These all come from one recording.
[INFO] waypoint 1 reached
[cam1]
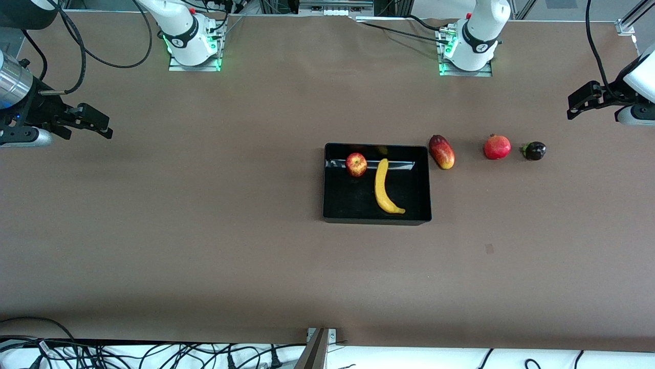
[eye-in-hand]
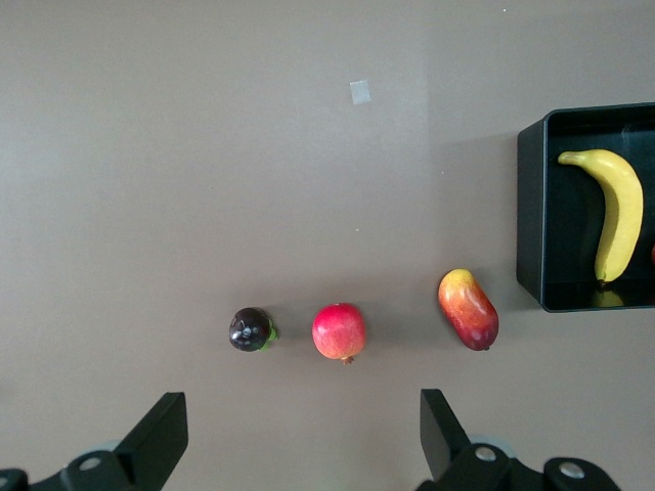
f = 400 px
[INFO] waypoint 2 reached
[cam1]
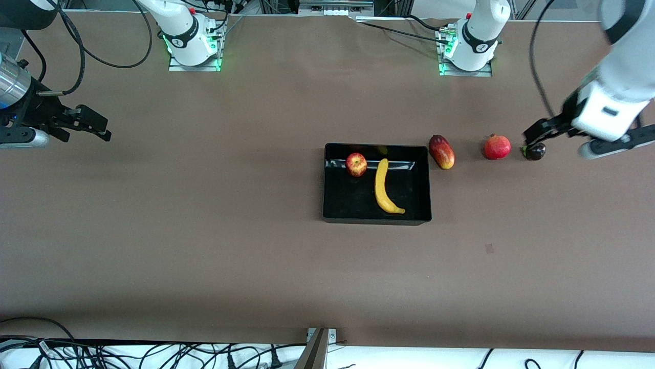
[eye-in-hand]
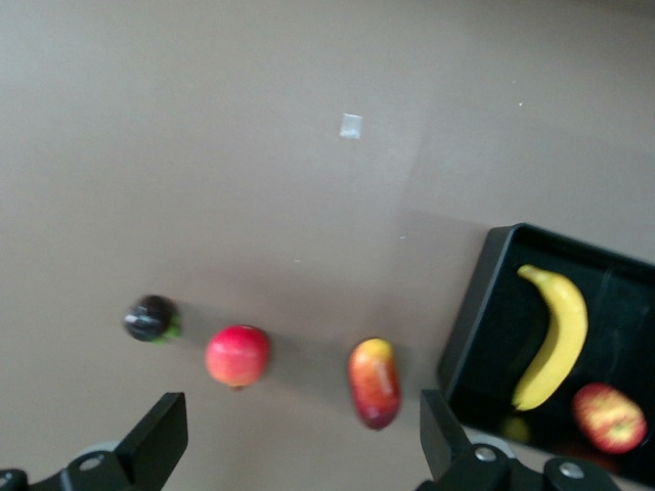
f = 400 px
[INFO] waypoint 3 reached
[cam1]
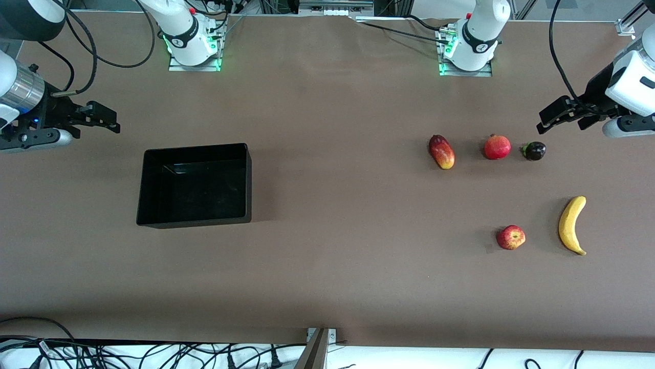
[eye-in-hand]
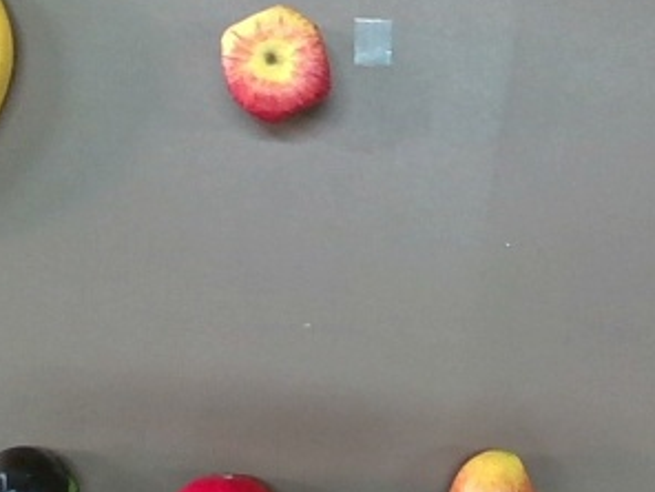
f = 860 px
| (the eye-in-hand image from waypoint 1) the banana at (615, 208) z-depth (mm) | 531 |
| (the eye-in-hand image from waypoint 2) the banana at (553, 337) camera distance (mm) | 510 |
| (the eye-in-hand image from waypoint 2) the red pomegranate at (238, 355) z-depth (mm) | 497 |
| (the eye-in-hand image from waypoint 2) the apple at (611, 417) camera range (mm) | 477 |
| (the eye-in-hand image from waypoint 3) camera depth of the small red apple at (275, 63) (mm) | 518 |
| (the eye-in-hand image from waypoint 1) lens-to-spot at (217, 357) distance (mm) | 622 |
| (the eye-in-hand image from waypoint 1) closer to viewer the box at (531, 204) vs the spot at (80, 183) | box at (531, 204) |
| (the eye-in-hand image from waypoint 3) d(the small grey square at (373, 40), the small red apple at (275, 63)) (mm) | 87 |
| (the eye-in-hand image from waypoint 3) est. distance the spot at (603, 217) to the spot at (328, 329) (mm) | 201 |
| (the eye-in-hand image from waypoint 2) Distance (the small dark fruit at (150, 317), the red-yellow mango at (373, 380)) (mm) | 302 |
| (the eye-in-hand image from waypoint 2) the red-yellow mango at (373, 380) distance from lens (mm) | 506 |
